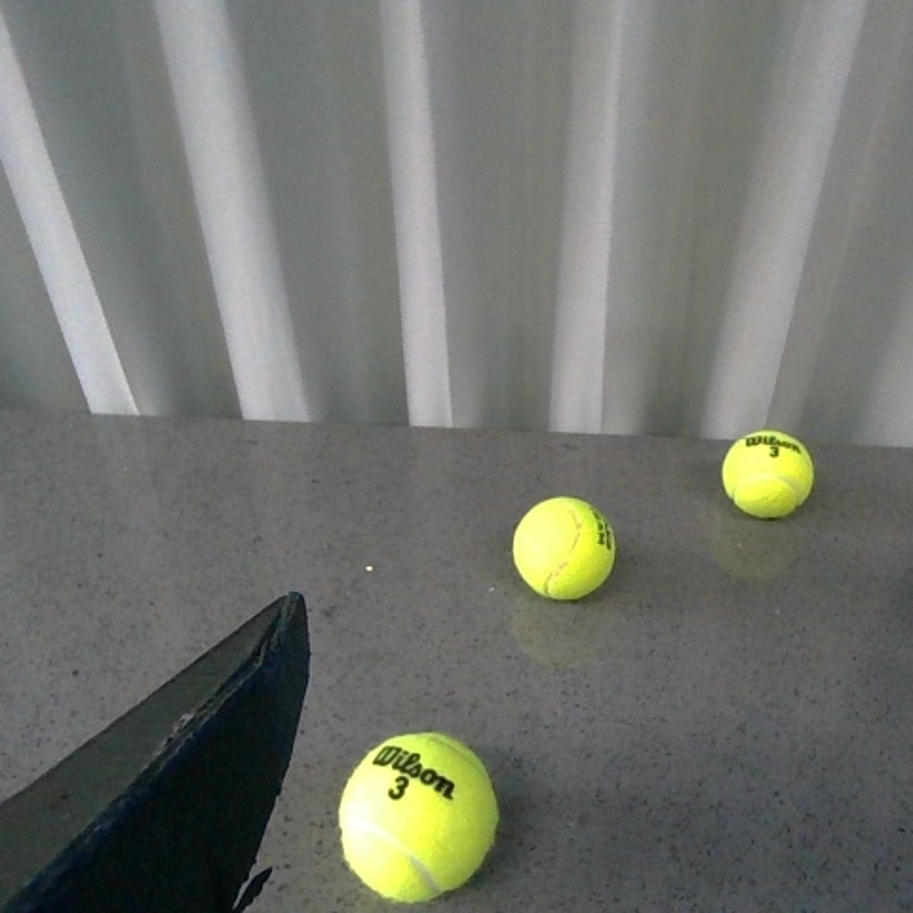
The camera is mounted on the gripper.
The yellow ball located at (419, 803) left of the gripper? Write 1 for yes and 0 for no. 1
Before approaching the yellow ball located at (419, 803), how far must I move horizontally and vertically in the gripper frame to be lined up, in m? left by 0.059 metres, down by 0.206 metres
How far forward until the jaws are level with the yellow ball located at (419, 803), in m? about 0.123 metres
